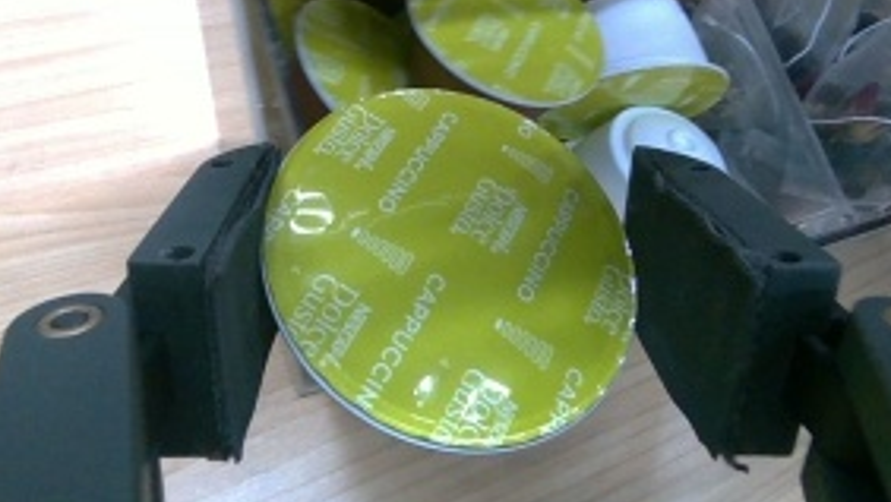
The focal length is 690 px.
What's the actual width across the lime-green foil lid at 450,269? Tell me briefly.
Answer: Close to 52 millimeters.
